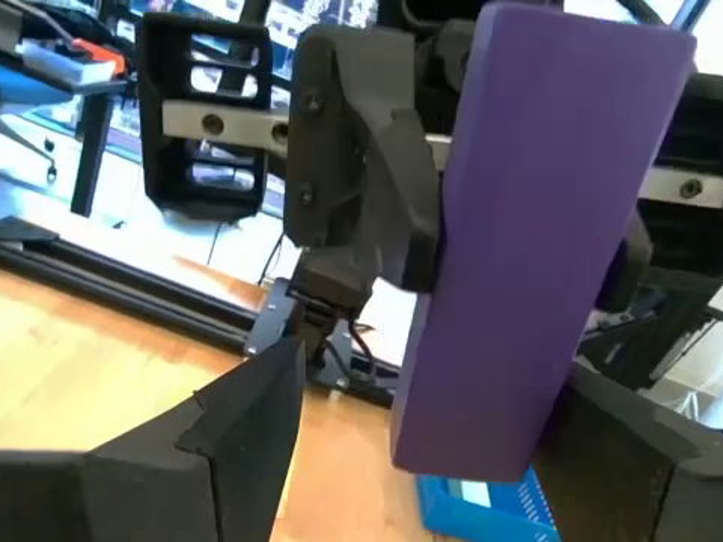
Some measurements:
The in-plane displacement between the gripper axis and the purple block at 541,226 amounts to 17 millimeters to the right and 37 millimeters up.
